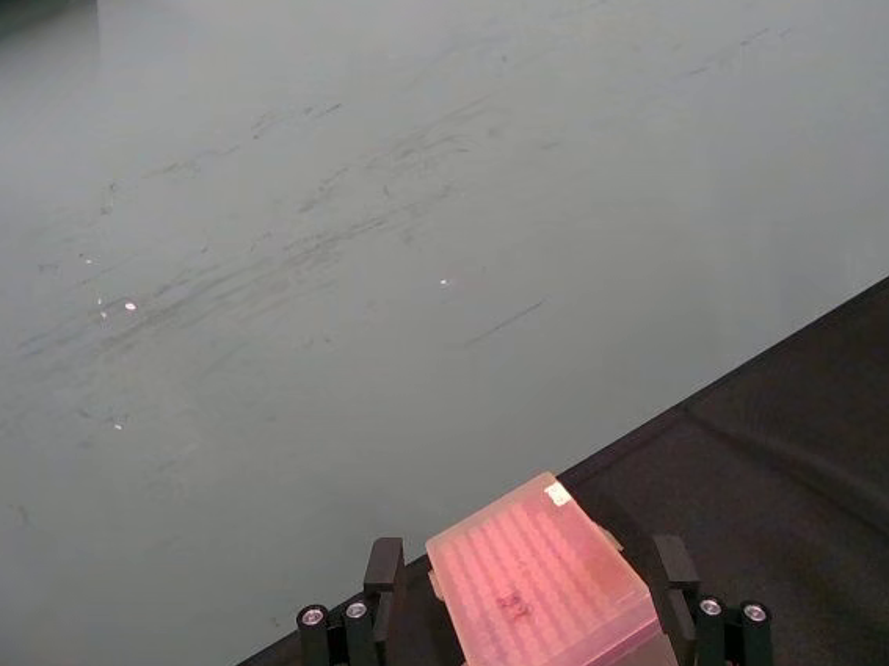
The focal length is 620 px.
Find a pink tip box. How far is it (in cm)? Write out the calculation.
Position in the image: (543, 596)
Edge pixels: (458, 636), (632, 570)
Apparent span = √((632 - 458)² + (636 - 570)²) = 186 px
True span ≈ 7.4 cm
Depth = focal length · true span / apparent span = 620 · 7.4 / 186 = 24.7 cm
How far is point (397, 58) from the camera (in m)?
0.66
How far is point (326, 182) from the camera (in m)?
0.66
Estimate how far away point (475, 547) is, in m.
0.29
